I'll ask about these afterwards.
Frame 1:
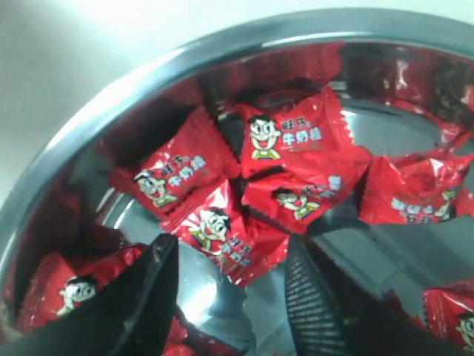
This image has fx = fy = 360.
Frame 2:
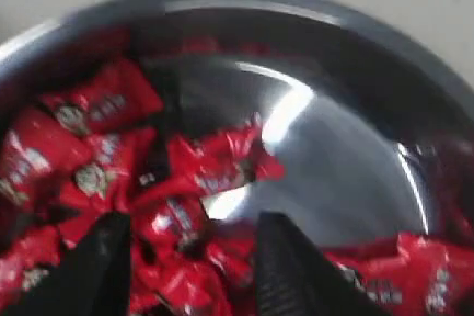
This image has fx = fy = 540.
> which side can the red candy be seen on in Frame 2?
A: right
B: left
B
